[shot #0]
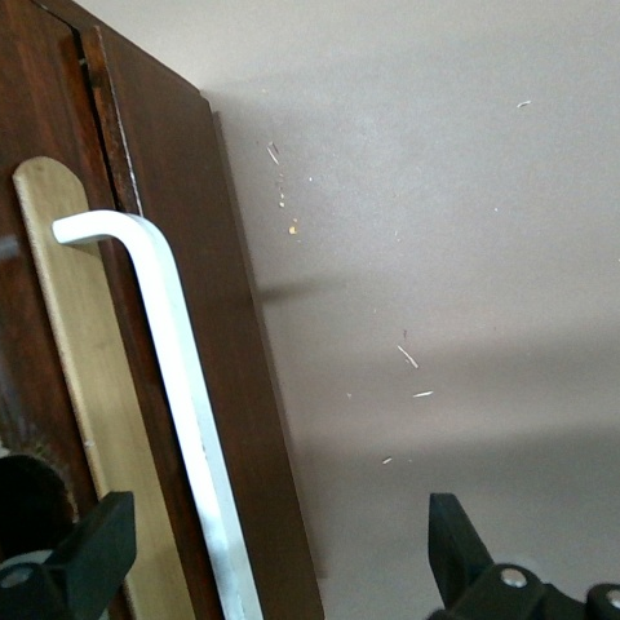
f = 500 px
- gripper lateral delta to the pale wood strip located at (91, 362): 0.06 meters to the left
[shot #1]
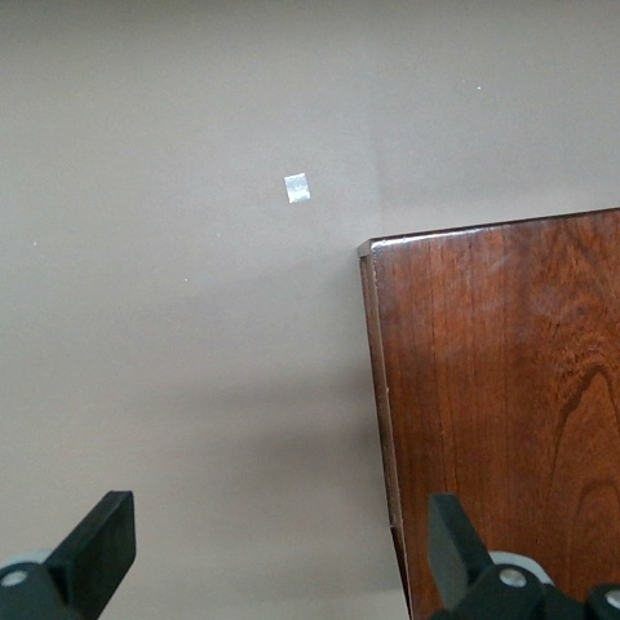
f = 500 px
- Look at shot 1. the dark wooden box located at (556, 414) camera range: 0.37 meters
